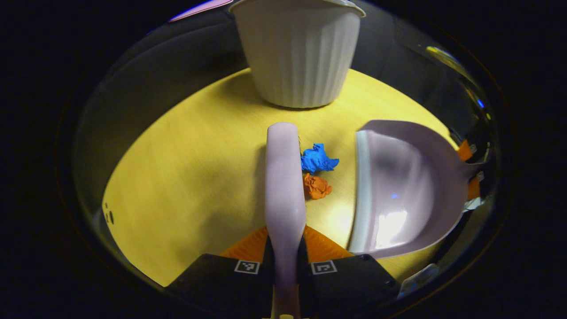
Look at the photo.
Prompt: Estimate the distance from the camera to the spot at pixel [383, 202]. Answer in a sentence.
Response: The camera depth at the spot at pixel [383, 202] is 14.2 centimeters.

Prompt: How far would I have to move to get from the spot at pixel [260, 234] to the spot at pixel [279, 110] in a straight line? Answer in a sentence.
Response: The spot at pixel [260, 234] and the spot at pixel [279, 110] sit about 20.6 centimeters from each other.

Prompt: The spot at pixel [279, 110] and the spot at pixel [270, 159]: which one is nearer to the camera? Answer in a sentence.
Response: In the comparison between the spot at pixel [279, 110] and the spot at pixel [270, 159], the closer to the camera is the spot at pixel [270, 159].

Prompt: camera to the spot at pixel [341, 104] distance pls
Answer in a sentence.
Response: The camera depth at the spot at pixel [341, 104] is 22.6 centimeters.

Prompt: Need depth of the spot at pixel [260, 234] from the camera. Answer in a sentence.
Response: Relative to the camera, the spot at pixel [260, 234] sits at a depth of 11.9 centimeters.

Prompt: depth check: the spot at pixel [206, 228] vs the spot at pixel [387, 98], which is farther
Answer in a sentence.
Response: In terms of distance to the camera, between the spot at pixel [206, 228] and the spot at pixel [387, 98] the larger belongs to the spot at pixel [387, 98].

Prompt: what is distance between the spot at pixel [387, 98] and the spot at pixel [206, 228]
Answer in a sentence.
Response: Taking depth into account, the spot at pixel [387, 98] and the spot at pixel [206, 228] are 44.9 centimeters apart.

